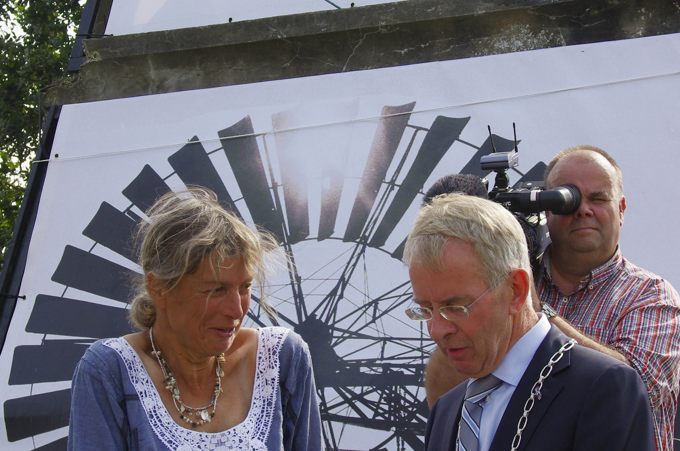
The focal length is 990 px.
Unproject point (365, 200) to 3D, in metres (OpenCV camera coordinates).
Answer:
(0.11, -0.10, 4.06)

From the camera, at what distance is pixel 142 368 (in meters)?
2.00

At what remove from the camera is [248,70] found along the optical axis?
14.7ft

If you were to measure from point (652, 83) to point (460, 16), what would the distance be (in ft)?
2.82

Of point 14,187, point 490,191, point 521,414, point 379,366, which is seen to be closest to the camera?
point 521,414

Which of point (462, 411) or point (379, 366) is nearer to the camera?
point (462, 411)

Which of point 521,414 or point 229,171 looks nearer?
point 521,414

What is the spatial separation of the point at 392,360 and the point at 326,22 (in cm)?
152

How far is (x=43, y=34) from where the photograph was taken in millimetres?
7239

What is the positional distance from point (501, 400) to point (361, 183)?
2.45m

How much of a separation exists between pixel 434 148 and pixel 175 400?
2195 millimetres

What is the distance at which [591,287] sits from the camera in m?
2.45

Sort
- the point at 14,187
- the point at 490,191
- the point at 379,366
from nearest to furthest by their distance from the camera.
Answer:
the point at 490,191
the point at 379,366
the point at 14,187

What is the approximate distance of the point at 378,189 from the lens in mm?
4054

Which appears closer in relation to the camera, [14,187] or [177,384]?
[177,384]

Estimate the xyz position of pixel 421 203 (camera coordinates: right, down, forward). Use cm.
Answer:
(32, -9, 394)

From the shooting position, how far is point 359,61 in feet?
14.0

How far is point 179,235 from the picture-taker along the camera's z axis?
78.1 inches

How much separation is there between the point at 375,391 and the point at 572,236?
157 cm

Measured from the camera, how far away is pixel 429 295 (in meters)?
1.69

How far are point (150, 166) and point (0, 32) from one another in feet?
11.7

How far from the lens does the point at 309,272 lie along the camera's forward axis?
4102 mm

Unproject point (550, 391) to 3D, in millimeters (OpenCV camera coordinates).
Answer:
(341, 267, 1607)
